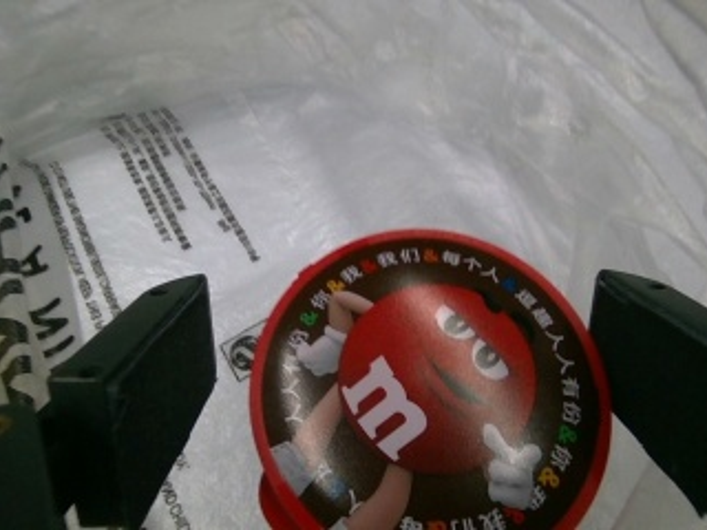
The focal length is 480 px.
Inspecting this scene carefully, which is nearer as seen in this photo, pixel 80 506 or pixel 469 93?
pixel 80 506

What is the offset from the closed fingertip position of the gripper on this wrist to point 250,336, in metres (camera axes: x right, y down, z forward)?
(-0.045, 0.018, 0.050)

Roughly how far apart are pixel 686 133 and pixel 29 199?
282mm

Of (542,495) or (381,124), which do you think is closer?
(542,495)

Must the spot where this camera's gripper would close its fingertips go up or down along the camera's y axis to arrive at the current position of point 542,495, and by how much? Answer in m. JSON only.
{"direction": "down", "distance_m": 0.030}

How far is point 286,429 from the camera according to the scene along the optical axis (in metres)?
0.079

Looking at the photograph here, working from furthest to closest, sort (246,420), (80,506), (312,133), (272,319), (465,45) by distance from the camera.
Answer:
1. (312,133)
2. (465,45)
3. (246,420)
4. (272,319)
5. (80,506)

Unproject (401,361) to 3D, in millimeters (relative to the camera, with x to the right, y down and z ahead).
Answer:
(8, 17, 83)

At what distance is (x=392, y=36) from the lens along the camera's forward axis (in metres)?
0.185

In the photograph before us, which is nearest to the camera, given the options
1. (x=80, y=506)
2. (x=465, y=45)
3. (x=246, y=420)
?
(x=80, y=506)

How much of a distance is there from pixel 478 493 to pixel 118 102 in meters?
0.195

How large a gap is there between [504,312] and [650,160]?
167mm

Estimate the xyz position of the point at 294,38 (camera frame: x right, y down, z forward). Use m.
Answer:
(-0.023, -0.090, 0.191)

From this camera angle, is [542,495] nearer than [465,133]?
Yes

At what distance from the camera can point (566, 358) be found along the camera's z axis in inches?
3.37

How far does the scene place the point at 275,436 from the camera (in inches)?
3.12

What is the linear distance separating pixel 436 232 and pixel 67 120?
17.2cm

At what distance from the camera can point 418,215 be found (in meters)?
0.190

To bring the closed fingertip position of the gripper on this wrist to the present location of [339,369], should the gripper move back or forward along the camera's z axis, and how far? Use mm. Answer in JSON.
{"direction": "back", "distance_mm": 30}

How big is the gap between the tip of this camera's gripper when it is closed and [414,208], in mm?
86

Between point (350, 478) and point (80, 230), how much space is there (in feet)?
0.523

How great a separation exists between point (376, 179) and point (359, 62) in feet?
0.158

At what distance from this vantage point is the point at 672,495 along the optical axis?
13.9cm

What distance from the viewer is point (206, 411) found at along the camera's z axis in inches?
5.94

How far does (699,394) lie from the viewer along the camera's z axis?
0.064 meters

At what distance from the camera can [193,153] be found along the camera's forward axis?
0.204 metres

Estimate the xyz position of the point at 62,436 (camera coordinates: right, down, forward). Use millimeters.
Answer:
(-37, 22, 62)
